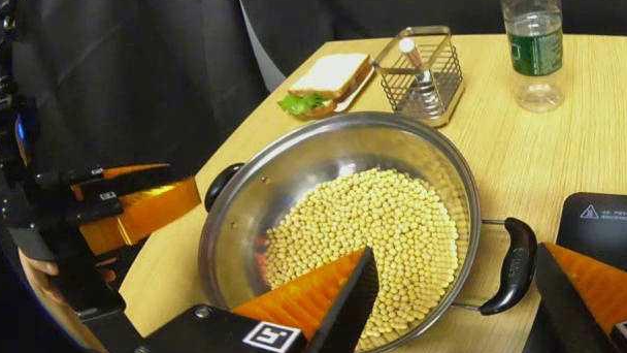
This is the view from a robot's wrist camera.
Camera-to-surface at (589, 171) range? 226 mm
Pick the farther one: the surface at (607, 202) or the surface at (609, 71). The surface at (609, 71)
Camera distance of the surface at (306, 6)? 618 mm
